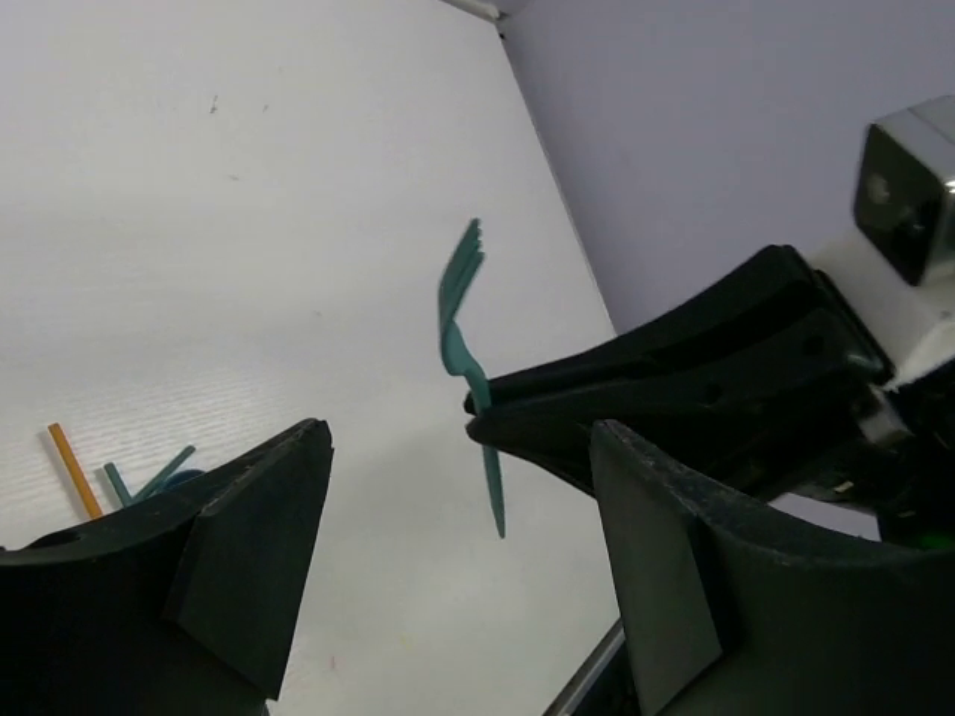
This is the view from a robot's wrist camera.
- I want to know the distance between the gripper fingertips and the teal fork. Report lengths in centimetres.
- around 3.8 centimetres
